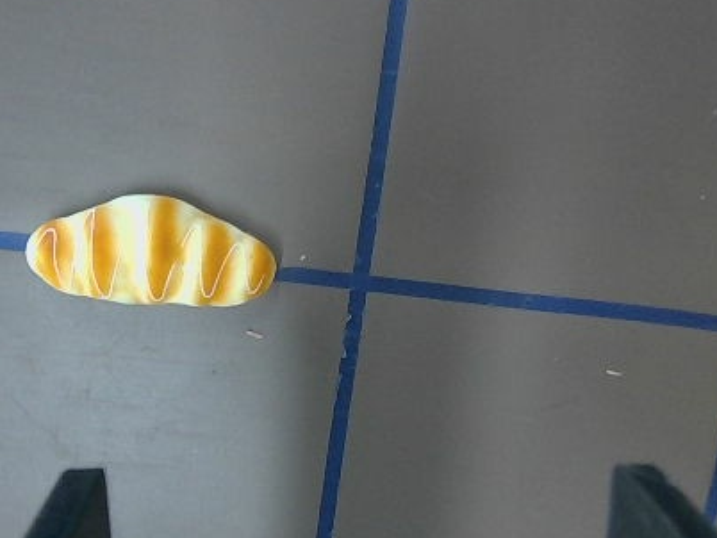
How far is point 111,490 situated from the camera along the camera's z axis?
1.620 feet

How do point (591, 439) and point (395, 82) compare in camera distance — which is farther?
point (591, 439)

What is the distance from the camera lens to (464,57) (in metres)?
0.472

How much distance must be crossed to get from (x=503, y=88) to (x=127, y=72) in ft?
0.688

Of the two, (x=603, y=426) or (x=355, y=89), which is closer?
(x=355, y=89)

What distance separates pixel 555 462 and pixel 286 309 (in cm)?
19.1

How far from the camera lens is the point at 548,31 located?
47.4 cm

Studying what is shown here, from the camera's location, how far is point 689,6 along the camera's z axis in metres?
0.479

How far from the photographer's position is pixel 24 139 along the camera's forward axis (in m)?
0.454

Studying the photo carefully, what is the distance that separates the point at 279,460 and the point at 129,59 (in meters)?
0.249

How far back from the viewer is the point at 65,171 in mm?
459

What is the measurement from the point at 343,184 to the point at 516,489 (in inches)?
8.52

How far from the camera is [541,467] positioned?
1.703 feet

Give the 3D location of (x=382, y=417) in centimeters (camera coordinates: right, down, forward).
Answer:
(1.4, 9.0, 50.3)

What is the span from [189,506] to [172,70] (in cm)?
25.9

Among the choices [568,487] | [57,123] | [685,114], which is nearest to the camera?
[57,123]

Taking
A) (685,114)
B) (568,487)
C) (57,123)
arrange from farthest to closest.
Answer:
1. (568,487)
2. (685,114)
3. (57,123)

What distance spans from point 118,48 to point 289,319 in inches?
7.07

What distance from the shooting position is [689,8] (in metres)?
0.479

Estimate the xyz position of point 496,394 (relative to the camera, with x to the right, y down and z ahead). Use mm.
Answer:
(83, 76, 508)

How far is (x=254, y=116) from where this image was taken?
465 millimetres

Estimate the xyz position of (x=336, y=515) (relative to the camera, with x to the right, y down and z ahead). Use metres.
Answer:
(-0.014, 0.152, 0.511)
